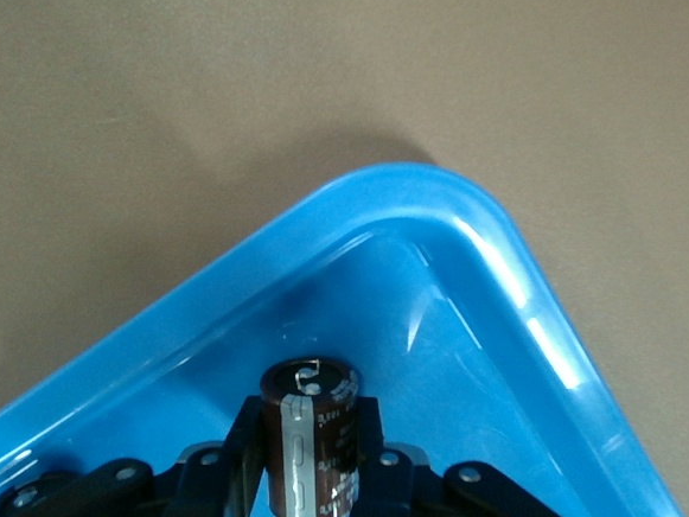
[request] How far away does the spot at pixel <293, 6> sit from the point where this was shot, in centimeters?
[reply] 13.2 cm or so.
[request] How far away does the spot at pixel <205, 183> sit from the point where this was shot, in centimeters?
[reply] 14.4 cm or so.
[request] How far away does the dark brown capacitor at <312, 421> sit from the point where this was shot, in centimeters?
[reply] 12.8 cm or so.
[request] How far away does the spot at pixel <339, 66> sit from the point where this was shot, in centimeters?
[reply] 13.6 cm or so.
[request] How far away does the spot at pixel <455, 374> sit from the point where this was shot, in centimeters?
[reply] 16.2 cm or so.
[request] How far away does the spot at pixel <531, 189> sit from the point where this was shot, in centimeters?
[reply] 14.8 cm or so.
